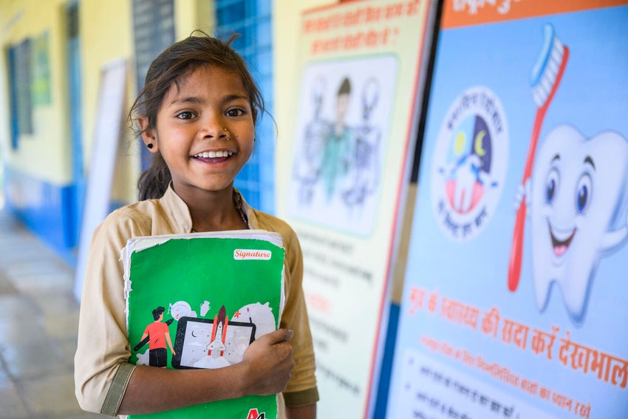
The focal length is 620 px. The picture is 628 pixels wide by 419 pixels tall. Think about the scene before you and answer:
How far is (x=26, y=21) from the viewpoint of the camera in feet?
28.9

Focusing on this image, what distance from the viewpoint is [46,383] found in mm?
3529

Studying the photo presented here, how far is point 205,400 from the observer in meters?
0.97

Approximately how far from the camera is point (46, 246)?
7.98 m

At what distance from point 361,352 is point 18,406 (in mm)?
2077

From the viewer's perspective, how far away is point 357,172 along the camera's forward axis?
223 cm

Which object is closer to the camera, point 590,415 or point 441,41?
point 590,415

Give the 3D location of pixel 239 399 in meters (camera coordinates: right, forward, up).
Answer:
(-0.12, 1.03, -0.32)

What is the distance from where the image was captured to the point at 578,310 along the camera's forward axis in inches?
56.9

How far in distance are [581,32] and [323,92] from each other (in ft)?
3.67

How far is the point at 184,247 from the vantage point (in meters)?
0.98

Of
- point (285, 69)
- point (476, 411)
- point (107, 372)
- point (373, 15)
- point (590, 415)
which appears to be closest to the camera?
point (107, 372)

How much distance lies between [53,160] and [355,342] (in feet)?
21.0

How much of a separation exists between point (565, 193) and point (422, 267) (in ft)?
1.81

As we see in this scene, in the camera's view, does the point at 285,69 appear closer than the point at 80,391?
No

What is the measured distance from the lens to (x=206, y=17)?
3.87m

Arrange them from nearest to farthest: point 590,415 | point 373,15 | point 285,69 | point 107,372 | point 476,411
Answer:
point 107,372
point 590,415
point 476,411
point 373,15
point 285,69

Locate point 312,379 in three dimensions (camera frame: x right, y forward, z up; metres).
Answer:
(0.00, 1.21, -0.33)

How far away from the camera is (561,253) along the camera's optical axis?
4.91 ft

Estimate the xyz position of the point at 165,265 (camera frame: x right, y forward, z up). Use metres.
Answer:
(-0.23, 0.97, -0.09)

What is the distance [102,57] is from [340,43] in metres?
4.19

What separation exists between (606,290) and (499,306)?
322 millimetres

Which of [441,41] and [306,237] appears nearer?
[441,41]
